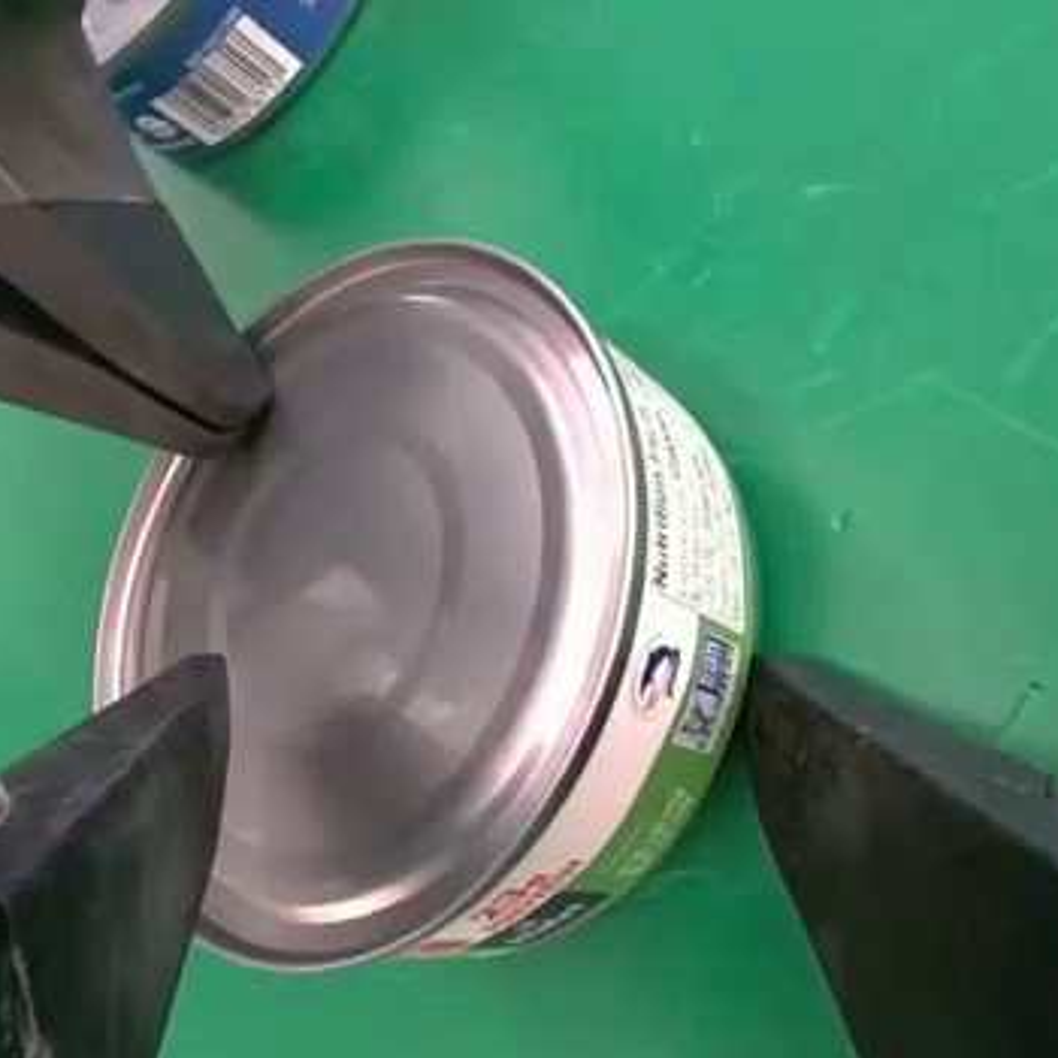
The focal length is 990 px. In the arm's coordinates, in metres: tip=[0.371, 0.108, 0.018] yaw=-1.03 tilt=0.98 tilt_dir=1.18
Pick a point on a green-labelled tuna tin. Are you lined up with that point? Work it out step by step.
Green-labelled tuna tin: at (457, 569)
Going straight down, the gripper lands at: (510, 705)
Error right in the picture ≈ 0.000 m
Error up in the picture ≈ 0.014 m
Picture right, in the arm's axes = (cos(yaw), sin(yaw)) = (cos(-1.03), sin(-1.03)) = (0.515, -0.857)
Picture up, in the arm's axes = (-sin(yaw), cos(yaw)) = (0.857, 0.515)
Move = error right · picture right + error up · picture up = 0.000 · (0.515, -0.857) + 0.014 · (0.857, 0.515) = (0.012, 0.007) m
Target = tip + move = (0.371, 0.108) + (0.012, 0.007) = (0.383, 0.115) m
Length of the move = √(0.012² + 0.007²) = 0.014 m
Lined up (within 0.02 m)? 0.014 < 0.02, so yes
